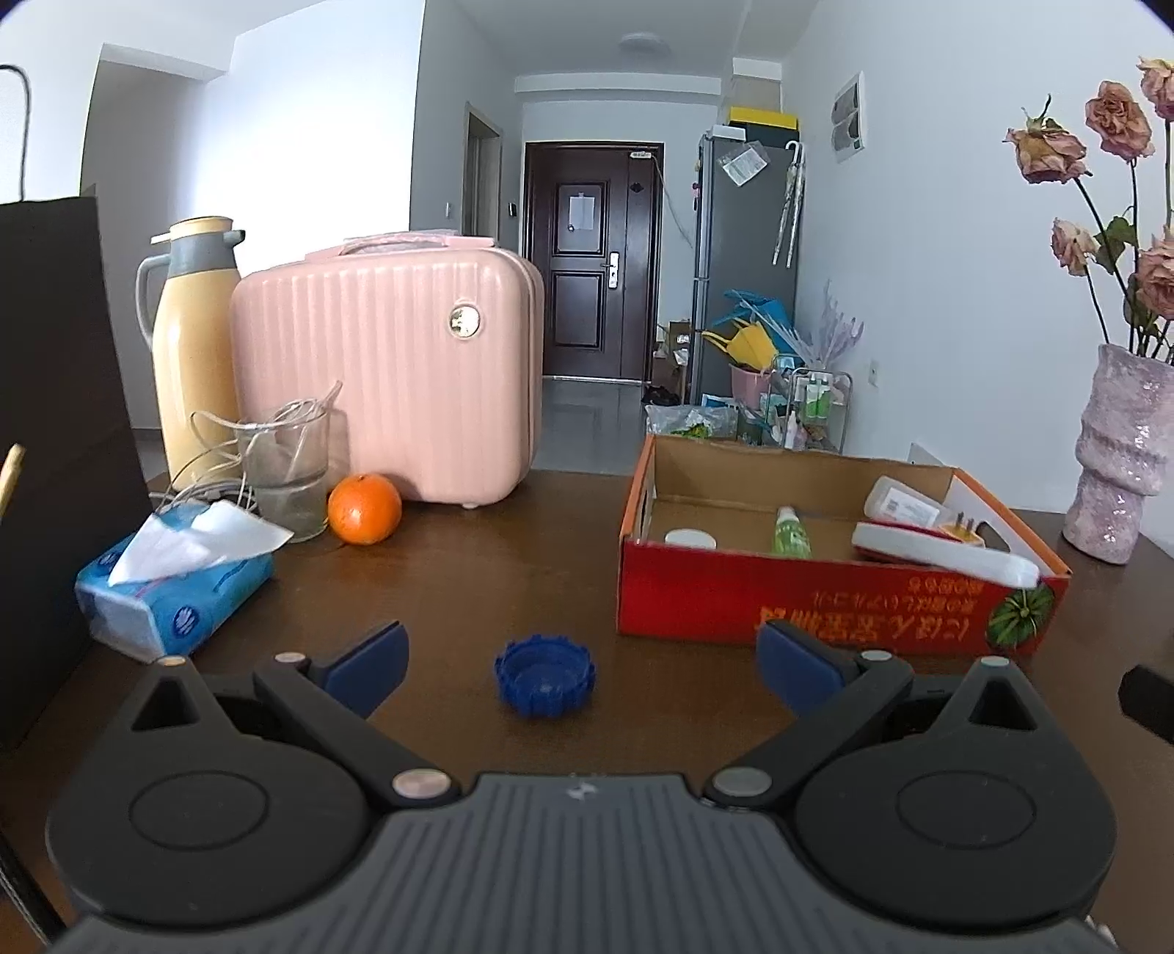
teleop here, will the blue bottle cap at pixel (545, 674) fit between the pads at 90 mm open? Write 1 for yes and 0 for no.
1
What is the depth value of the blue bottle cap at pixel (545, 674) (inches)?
The blue bottle cap at pixel (545, 674) sits about 11.2 in away.
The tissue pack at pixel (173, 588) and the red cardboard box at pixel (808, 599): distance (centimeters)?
Best guess: 38.5 cm.
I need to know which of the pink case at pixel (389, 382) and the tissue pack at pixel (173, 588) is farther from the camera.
I think the pink case.
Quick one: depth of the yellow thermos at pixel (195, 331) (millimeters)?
Depth: 451 mm.
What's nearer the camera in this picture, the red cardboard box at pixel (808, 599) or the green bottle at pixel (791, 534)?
The nearer one is the red cardboard box.
